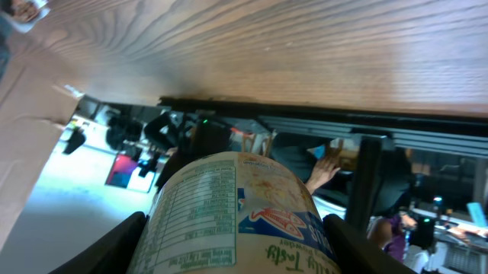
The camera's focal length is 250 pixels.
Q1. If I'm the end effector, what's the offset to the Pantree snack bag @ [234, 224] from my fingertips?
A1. left by 0.1 inches, up by 0.7 inches and back by 0.7 inches

